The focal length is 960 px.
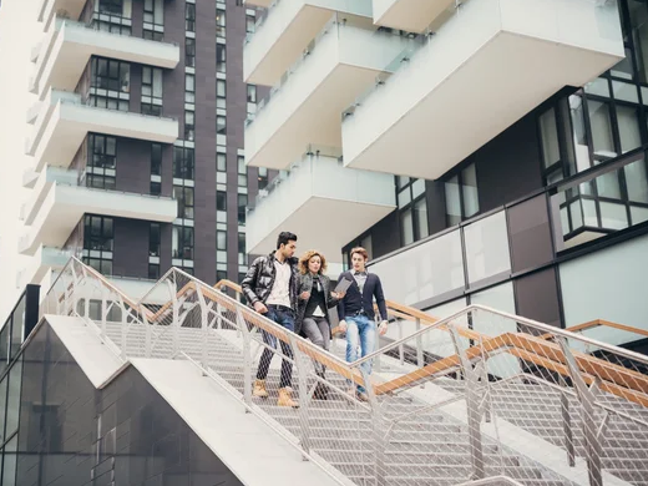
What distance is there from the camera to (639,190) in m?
13.4

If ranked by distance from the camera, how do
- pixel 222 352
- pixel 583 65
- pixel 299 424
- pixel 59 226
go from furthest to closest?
pixel 59 226
pixel 583 65
pixel 222 352
pixel 299 424

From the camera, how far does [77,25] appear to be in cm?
4607

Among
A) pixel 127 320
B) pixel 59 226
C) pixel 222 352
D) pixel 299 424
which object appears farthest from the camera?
pixel 59 226

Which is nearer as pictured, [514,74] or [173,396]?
[173,396]

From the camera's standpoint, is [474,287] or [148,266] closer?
[474,287]

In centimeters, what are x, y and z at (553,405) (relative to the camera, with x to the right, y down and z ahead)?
(208, 147, 867)

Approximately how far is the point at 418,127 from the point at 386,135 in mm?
663

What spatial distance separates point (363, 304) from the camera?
38.5 feet

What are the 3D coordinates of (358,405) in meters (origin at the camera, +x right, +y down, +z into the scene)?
(0.29, 1.36, 8.02)

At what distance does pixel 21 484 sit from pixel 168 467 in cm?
712

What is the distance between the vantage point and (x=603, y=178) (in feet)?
46.3

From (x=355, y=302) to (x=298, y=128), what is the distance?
1344 centimetres

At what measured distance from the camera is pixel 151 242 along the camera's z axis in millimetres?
48779

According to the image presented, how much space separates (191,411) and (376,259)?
1191 cm

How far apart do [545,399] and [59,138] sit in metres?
41.1

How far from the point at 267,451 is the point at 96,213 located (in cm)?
3766

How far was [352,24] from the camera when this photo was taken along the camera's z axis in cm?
2370

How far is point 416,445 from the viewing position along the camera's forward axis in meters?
9.16

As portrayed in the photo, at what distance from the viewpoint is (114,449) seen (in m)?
11.4

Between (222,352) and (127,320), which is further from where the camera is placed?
(127,320)

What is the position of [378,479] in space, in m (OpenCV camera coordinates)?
(0.44, 1.90, 7.70)

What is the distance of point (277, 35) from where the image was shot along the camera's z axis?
25.4m
